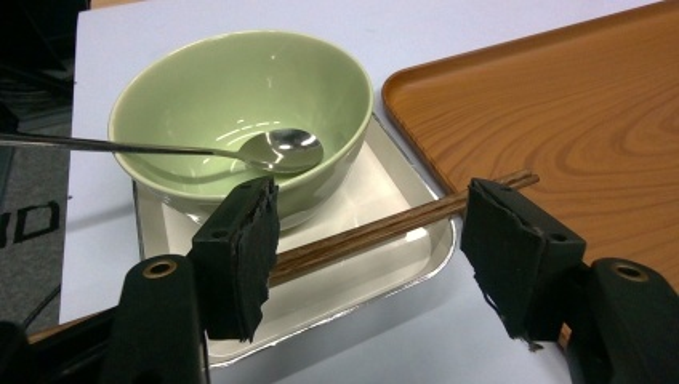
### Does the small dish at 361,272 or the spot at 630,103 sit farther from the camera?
the spot at 630,103

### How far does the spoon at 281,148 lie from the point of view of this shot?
19.5 cm

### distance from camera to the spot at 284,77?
21.0 cm

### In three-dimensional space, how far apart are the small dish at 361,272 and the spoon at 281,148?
8.1 cm

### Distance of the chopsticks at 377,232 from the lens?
17.0 cm

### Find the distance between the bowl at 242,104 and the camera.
21.5 cm

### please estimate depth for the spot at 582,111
25.3 cm

